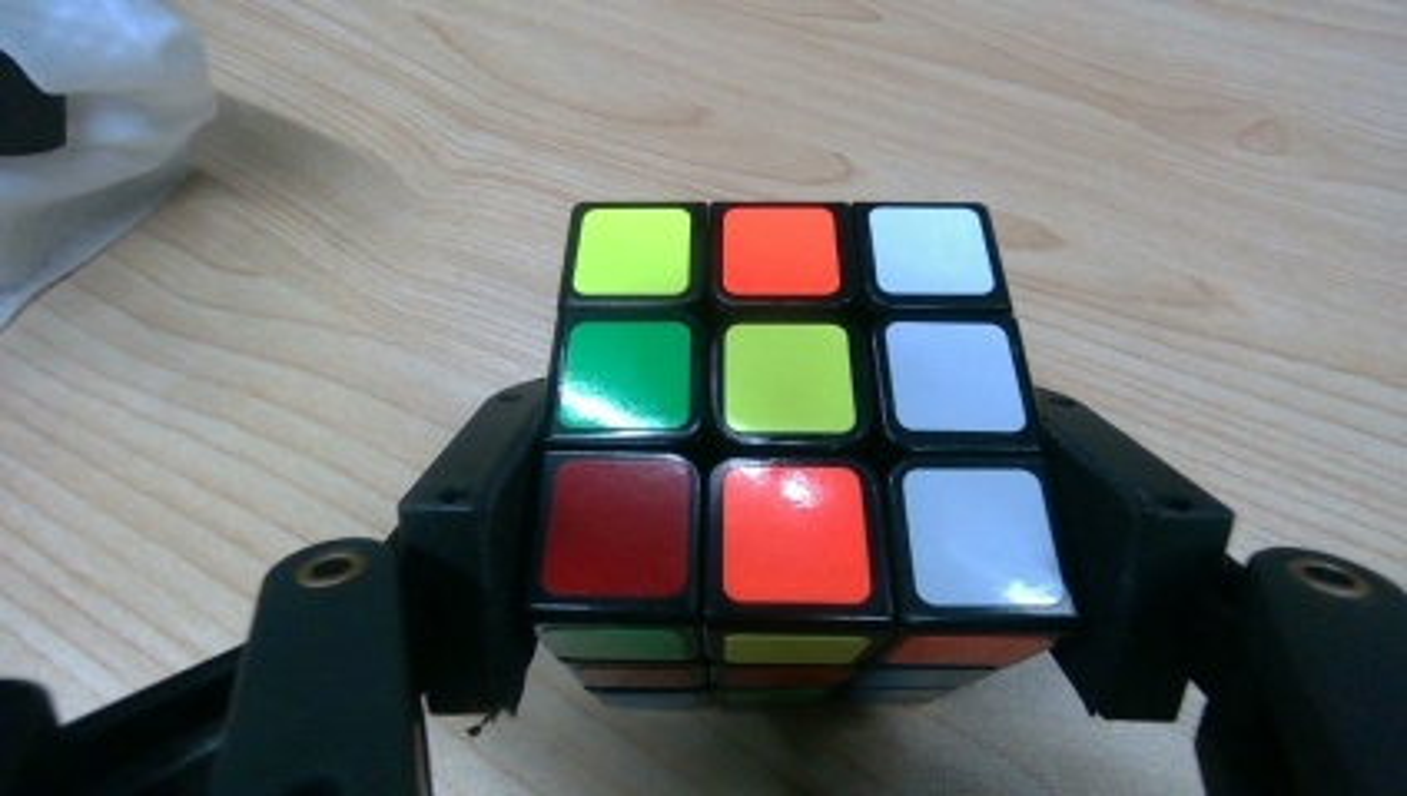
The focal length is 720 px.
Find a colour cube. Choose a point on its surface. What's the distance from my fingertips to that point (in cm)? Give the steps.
Where the fingertips would meet: at (759, 439), depth ≈ 11.2 cm
Colour cube: at (798, 529), depth ≈ 6.7 cm
Forward = object depth - fingertip depth = 6.7 - 11.2 = -4.5 cm
Right of the fingertips ≈ 0.0 cm
Down from the fingertips ≈ 0.6 cm
Total distance = √(forward² + right² + down²) = √((-4.5)² + 0.0² + 0.6²) = 4.5 cm
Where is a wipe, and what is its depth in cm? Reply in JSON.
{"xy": [104, 51], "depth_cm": 14.9}
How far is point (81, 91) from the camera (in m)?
0.149
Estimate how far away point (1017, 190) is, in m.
0.173
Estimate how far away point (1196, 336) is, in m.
0.151
